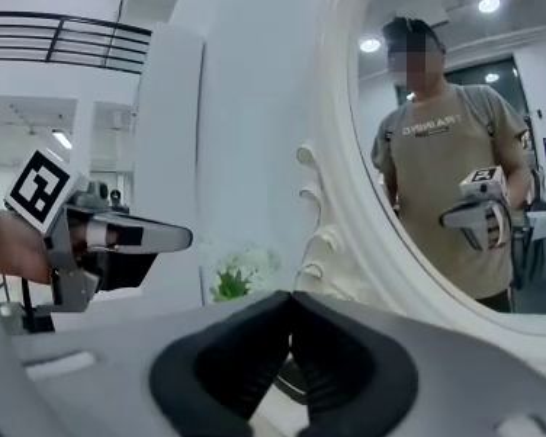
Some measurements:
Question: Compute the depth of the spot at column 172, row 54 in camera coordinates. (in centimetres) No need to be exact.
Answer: 80 centimetres

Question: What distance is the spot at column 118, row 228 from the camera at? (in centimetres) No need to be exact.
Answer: 20 centimetres

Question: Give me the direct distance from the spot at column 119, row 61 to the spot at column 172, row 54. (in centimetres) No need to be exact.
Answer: 281 centimetres

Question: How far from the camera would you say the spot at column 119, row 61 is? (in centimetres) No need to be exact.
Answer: 237 centimetres

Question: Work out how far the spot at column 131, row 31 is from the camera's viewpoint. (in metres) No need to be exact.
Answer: 2.36 metres

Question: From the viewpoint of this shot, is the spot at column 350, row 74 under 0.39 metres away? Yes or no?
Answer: Yes

